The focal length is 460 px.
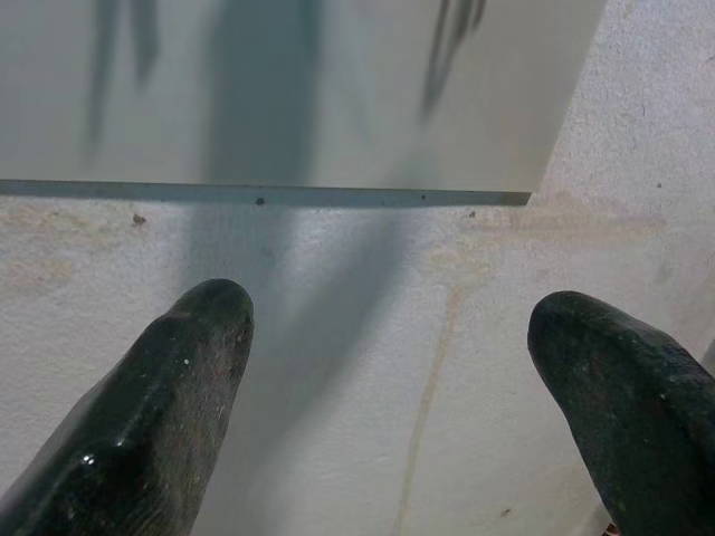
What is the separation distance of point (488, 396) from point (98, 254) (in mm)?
303

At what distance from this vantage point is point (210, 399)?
78 millimetres

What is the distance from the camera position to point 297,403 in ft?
1.016

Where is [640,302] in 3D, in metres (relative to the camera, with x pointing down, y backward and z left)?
(0.029, -0.375, -0.230)

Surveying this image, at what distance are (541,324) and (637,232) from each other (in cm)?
28.1

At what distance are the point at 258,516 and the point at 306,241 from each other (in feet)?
0.828

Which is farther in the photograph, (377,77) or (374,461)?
(374,461)

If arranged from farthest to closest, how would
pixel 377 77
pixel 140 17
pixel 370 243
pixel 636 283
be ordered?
1. pixel 636 283
2. pixel 370 243
3. pixel 377 77
4. pixel 140 17

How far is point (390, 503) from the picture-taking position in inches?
16.46

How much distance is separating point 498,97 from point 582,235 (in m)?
0.130

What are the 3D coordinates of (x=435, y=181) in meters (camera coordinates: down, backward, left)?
(-0.047, -0.247, -0.039)

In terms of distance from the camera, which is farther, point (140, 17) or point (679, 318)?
point (679, 318)

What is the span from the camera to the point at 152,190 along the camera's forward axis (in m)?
0.204

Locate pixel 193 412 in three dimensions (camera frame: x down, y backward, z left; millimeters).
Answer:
(22, -70, 26)

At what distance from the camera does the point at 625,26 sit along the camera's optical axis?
23.5 centimetres

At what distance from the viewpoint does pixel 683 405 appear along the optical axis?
0.062 metres

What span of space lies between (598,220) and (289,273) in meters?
0.210

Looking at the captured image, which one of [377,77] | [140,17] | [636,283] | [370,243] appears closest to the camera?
[140,17]

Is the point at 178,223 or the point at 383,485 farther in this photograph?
the point at 383,485

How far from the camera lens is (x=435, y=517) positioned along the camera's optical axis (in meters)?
0.461

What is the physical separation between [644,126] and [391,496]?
35.5 centimetres

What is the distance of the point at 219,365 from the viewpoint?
0.270 ft

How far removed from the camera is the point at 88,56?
17.0cm
